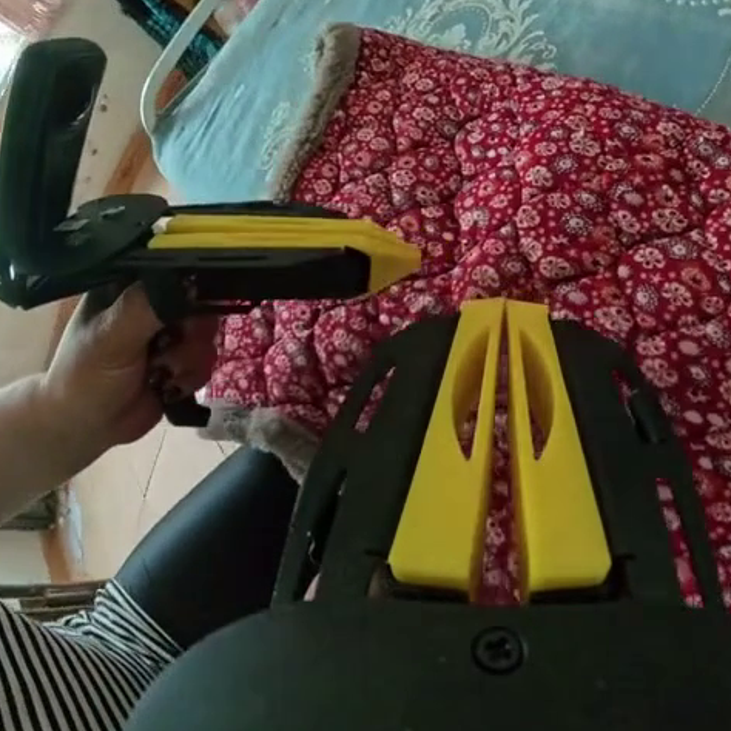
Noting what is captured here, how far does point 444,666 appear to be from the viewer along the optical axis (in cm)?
4.7

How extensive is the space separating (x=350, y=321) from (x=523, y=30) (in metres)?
0.385

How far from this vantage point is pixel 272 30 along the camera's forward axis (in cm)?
72.8

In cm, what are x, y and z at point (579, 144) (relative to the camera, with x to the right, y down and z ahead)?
(12.4, -13.6, 21.8)

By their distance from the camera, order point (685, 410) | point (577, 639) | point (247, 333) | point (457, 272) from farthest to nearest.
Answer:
point (247, 333) → point (457, 272) → point (685, 410) → point (577, 639)

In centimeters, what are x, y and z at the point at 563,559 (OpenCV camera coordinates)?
(2.9, 3.1, 5.9)

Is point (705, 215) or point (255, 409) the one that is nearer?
point (705, 215)

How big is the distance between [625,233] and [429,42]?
0.425 m

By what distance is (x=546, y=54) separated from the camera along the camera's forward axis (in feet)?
1.138

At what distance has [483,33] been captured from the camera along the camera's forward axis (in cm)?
40.3

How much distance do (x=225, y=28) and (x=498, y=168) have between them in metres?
2.479

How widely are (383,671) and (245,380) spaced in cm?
34.5

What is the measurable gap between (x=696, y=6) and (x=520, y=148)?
0.972 ft

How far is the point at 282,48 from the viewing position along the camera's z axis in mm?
676

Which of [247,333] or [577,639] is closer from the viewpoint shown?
[577,639]

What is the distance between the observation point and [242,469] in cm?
43.3

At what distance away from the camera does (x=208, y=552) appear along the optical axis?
1.329ft

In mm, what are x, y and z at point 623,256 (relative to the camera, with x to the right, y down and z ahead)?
(139, -59, 202)

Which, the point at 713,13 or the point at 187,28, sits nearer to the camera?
the point at 713,13

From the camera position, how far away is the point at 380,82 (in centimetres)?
35.1

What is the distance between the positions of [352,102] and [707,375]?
0.369 m

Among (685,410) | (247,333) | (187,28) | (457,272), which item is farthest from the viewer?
(187,28)

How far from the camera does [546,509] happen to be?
0.066 metres
